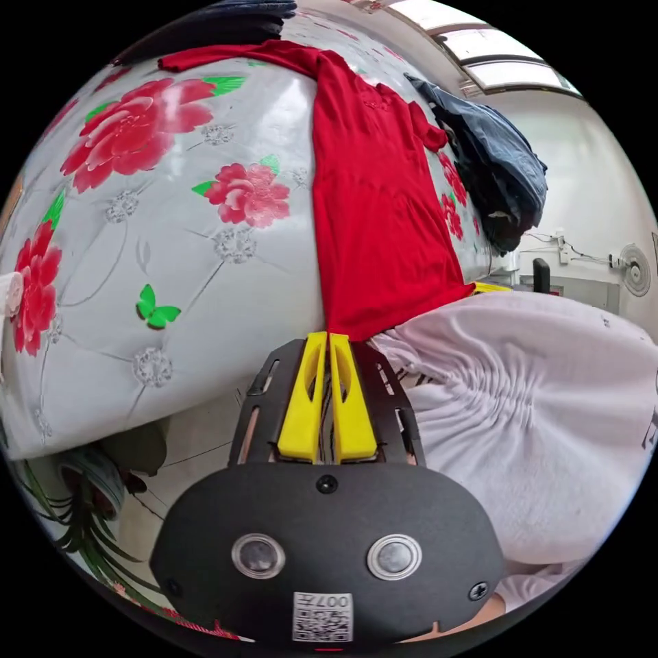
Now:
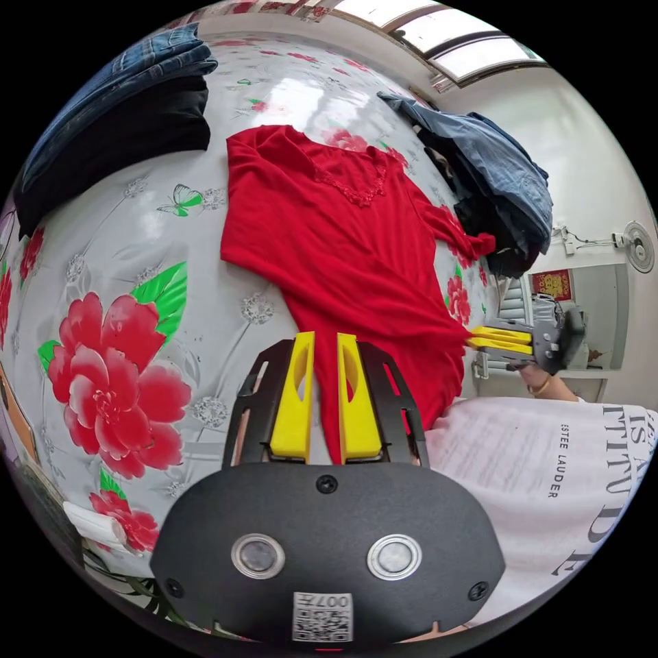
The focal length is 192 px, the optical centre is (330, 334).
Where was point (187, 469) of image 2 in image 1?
[154, 177]
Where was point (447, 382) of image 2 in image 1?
[442, 260]
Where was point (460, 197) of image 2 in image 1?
[461, 161]
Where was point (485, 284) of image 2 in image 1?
[478, 233]
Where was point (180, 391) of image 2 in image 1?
[203, 120]
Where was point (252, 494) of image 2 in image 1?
on the gripper
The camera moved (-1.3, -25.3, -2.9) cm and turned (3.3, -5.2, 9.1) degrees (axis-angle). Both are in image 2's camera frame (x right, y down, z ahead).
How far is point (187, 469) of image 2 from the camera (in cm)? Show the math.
Match in image 1: (154, 177)
Lens distortion: too large to triangulate
Depth by eye ≈ 14.0 cm
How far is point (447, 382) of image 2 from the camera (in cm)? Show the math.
Match in image 1: (442, 260)
Lens distortion: too large to triangulate
Depth by eye ≈ 33.4 cm
